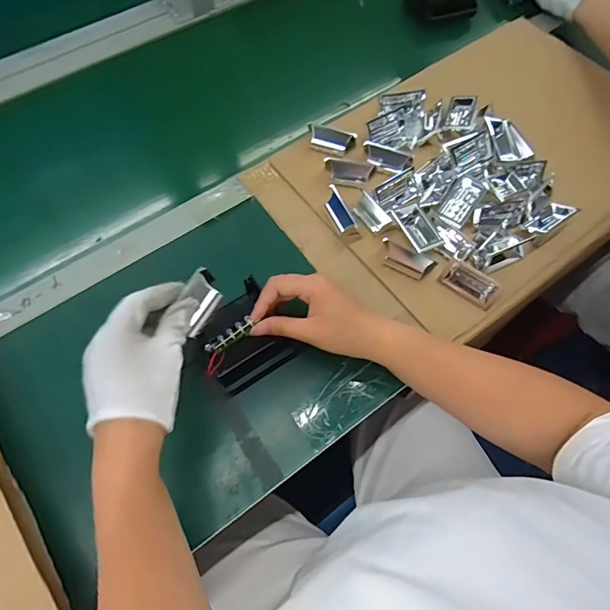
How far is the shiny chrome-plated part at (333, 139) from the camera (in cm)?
54.2
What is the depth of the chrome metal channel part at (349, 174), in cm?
51.7
